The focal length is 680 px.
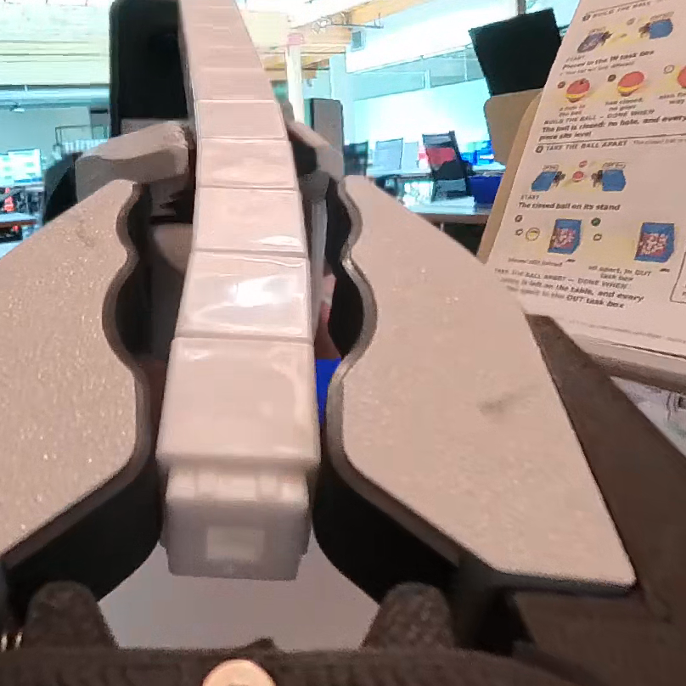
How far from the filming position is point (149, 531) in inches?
3.15

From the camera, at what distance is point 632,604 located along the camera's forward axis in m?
0.070

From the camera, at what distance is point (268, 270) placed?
103 mm

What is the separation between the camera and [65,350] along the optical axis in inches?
3.28

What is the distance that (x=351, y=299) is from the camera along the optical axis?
0.101 meters

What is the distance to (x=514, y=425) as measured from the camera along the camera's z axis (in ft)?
0.274

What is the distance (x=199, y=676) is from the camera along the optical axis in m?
0.056

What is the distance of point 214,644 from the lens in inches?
14.50

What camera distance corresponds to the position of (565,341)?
3.77 inches
